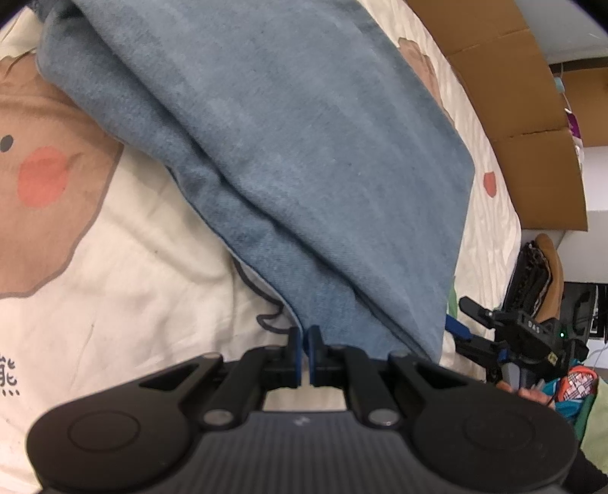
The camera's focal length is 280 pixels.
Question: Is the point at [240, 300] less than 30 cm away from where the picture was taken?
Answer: Yes.

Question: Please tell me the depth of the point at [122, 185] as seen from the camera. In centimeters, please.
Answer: 11.1

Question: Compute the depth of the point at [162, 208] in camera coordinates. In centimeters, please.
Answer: 12.4

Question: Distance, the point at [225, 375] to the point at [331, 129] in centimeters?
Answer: 15.6

